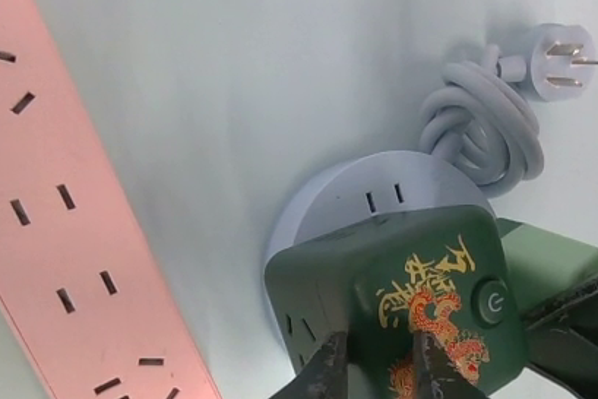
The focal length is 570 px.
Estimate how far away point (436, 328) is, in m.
0.154
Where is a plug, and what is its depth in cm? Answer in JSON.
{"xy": [551, 59], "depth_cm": 27.0}
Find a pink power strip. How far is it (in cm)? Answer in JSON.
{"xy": [9, 151], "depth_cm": 16.0}
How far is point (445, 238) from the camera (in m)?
0.156
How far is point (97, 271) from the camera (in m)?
0.172
